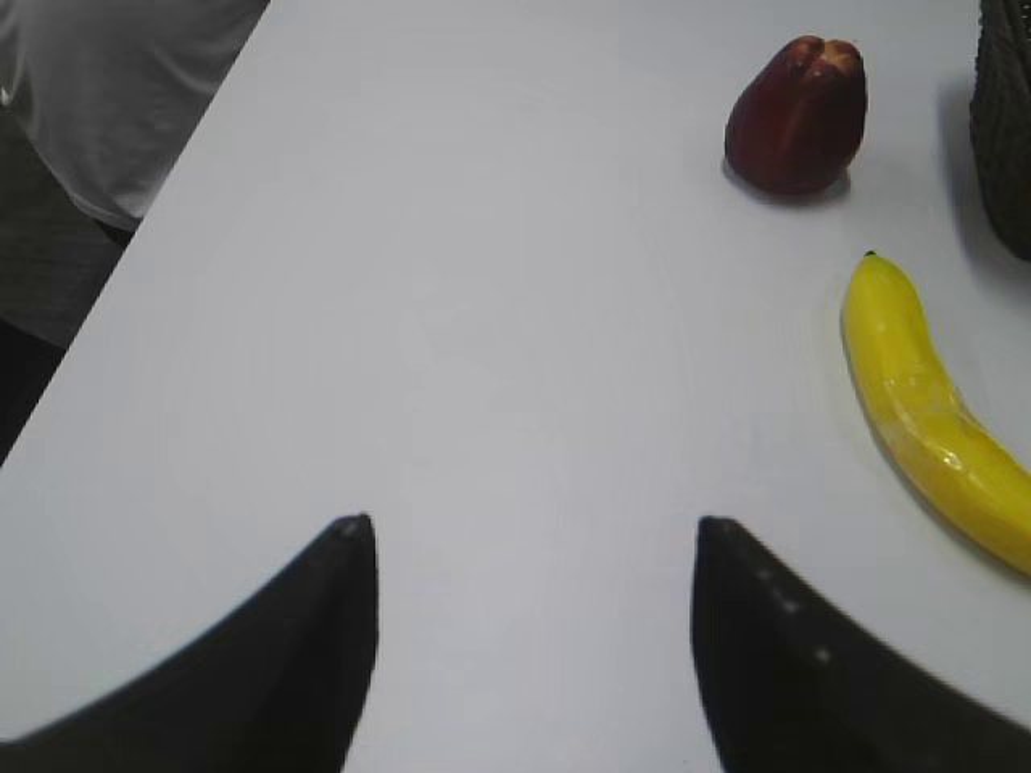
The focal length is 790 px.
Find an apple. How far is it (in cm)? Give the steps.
Position in the image: (798, 115)
Edge pixels: (746, 87), (859, 144)
Apparent span = sqrt((859 - 746)^2 + (144 - 87)^2) = 127 px
Physical span: about 6.2 cm
Depth = focal length * physical span / apparent span = 790 * 6.2 / 127 = 38.6 cm
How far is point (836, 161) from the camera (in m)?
0.401
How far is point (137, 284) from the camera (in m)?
0.378
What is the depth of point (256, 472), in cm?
31.8
